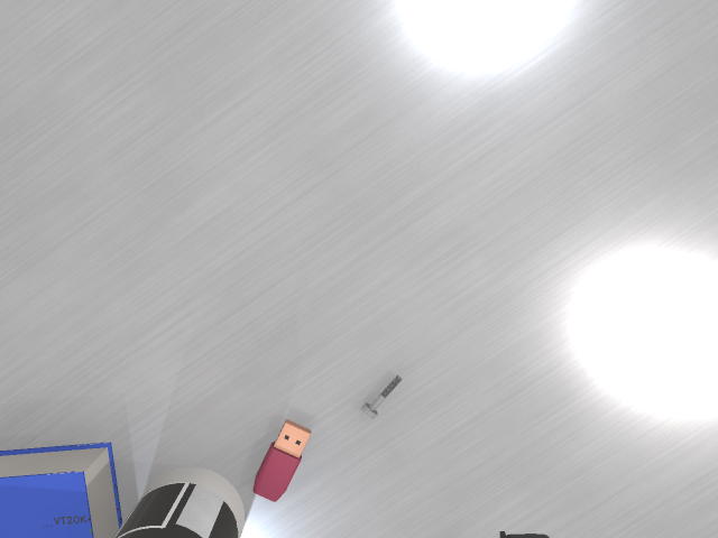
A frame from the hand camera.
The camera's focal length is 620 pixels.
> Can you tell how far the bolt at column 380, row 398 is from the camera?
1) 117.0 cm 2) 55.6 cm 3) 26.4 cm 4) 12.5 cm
3) 26.4 cm
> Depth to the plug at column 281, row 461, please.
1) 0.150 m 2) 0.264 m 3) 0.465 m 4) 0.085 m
2) 0.264 m
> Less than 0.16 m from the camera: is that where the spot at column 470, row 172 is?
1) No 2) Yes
1) No
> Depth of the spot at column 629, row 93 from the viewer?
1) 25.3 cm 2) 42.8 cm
1) 25.3 cm
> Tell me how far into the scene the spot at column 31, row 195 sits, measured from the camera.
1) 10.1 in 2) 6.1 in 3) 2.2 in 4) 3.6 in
1) 10.1 in
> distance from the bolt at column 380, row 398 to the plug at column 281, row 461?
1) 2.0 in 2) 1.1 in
1) 2.0 in
